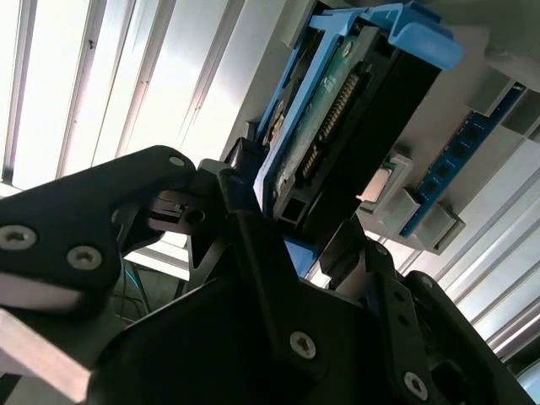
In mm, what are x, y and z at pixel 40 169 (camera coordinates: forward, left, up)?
(272, 187, 26)

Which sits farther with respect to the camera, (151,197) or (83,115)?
(83,115)

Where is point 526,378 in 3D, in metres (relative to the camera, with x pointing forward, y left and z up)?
(0.360, -0.280, -0.193)

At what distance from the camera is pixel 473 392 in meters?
0.083

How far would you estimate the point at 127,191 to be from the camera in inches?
3.30

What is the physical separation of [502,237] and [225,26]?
0.306 meters

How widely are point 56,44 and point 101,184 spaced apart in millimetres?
206

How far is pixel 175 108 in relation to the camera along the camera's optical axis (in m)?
0.250

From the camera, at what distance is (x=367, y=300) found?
0.309 ft

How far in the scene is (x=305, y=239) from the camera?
11.5 cm

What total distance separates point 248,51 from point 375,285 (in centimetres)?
19.1

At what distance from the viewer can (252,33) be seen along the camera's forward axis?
225mm

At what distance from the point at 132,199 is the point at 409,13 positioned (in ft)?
0.272

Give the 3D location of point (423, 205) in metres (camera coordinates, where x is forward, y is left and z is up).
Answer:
(0.259, -0.120, -0.003)

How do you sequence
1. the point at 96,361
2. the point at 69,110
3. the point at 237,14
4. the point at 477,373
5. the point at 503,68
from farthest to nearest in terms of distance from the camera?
1. the point at 69,110
2. the point at 237,14
3. the point at 503,68
4. the point at 477,373
5. the point at 96,361

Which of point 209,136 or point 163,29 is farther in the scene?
point 209,136

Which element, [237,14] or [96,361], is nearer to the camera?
[96,361]

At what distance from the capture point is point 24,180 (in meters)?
0.277

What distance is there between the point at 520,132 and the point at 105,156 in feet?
1.027

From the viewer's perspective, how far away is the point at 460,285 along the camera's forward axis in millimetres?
343

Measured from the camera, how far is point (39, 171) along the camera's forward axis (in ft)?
0.895

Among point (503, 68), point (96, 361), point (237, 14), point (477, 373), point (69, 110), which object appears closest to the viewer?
point (96, 361)
